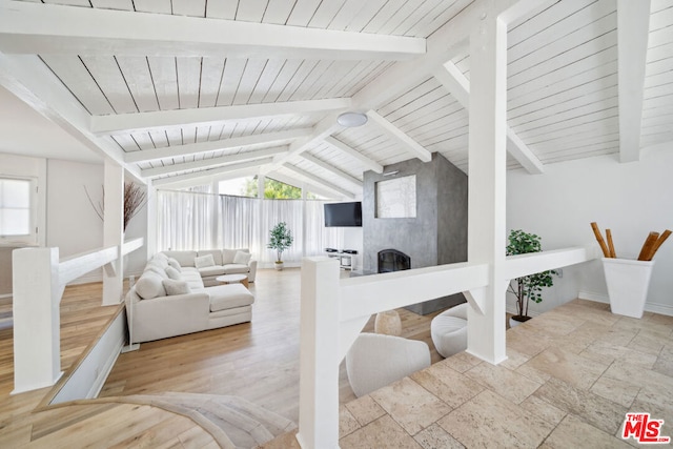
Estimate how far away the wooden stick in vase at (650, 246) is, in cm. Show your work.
Edges: (655, 231), (641, 260)
True span ≈ 27.6 cm
Span in pixels = √((655 − 641)² + (260 − 231)²) = 32 px
Focal length ≈ 250 px
Depth = focal length × true span / span in pixels = 250 × 27.6 / 32 = 215.6 cm
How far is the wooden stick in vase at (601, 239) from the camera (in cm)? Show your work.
Edges: (592, 221), (608, 257)
True span ≈ 37.1 cm
Span in pixels = √((608 − 592)² + (257 − 221)²) = 39 px
Depth = focal length × true span / span in pixels = 250 × 37.1 / 39 = 237.8 cm
